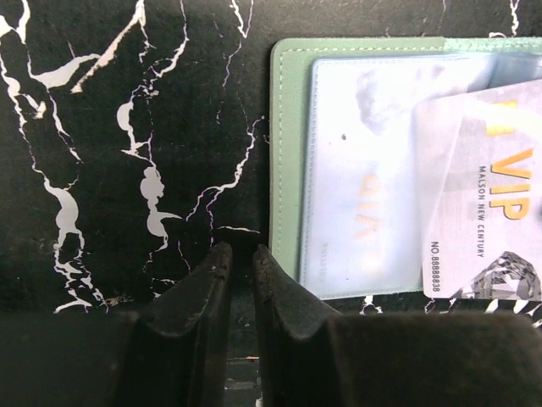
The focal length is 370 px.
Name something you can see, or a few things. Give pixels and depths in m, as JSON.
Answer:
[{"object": "silver-white credit card", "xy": [503, 212], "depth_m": 0.142}]

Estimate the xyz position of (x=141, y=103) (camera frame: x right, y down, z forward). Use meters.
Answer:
(-0.043, -0.033, 0.119)

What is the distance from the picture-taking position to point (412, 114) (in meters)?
0.131

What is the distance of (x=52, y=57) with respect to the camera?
4.30 inches

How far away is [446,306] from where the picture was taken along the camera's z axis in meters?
0.179

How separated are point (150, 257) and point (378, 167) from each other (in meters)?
0.095

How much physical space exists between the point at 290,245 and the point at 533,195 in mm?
89

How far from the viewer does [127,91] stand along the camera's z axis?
117mm

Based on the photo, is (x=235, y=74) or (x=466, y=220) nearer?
(x=235, y=74)

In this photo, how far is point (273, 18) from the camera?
0.115 metres

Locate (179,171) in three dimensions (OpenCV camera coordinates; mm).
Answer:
(-34, -12, 132)

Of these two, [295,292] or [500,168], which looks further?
[500,168]

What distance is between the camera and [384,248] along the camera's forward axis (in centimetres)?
15.3

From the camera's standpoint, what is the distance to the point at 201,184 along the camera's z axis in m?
0.135

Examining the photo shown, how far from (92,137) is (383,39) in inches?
4.03

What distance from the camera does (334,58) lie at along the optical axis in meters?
0.122

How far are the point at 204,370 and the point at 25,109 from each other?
10.2 centimetres

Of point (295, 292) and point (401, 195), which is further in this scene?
point (401, 195)
